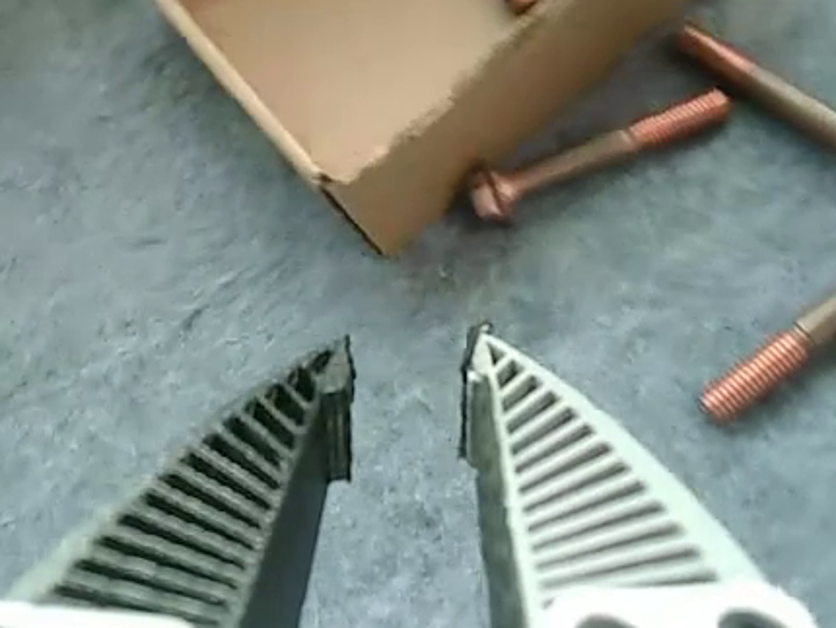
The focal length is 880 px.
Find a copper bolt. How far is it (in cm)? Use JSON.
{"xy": [496, 193], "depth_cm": 23.9}
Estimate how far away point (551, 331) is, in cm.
23.3
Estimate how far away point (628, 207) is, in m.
0.240
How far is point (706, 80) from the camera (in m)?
0.249
